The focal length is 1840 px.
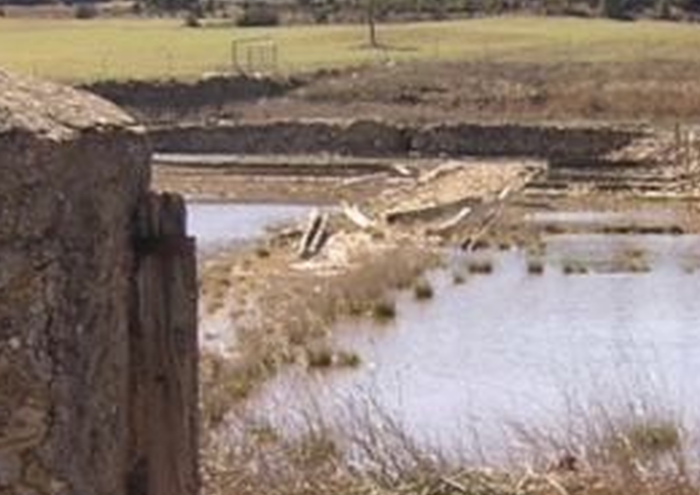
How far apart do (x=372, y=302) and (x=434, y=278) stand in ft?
9.37

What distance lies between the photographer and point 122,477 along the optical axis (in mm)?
4155

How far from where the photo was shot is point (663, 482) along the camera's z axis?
7.70 metres

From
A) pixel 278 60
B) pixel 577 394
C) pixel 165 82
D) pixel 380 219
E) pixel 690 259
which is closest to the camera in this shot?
pixel 577 394

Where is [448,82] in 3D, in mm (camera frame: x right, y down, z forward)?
(2867, -4807, 53901)

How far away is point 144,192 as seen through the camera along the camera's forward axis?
14.3ft

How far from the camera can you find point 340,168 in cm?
4154

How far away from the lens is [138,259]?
426cm

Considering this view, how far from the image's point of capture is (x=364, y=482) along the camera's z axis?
7.99 meters

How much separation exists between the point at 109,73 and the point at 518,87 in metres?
12.1

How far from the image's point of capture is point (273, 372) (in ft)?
52.3

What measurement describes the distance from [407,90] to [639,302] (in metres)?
31.3

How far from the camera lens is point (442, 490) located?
786 centimetres

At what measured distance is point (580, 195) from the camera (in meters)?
35.7

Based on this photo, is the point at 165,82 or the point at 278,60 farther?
the point at 278,60

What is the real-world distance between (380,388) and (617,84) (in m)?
37.9

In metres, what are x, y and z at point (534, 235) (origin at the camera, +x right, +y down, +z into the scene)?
(2.92, -0.20, 29.18)

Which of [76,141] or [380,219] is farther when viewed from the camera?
[380,219]

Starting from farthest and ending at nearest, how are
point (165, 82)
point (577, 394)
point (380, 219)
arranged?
point (165, 82) → point (380, 219) → point (577, 394)

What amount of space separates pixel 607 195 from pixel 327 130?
11.8 meters

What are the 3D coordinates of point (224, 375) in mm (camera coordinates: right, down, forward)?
(-1065, 1092, 15800)

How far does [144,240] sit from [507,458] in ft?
18.7

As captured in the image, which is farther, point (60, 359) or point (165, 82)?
point (165, 82)
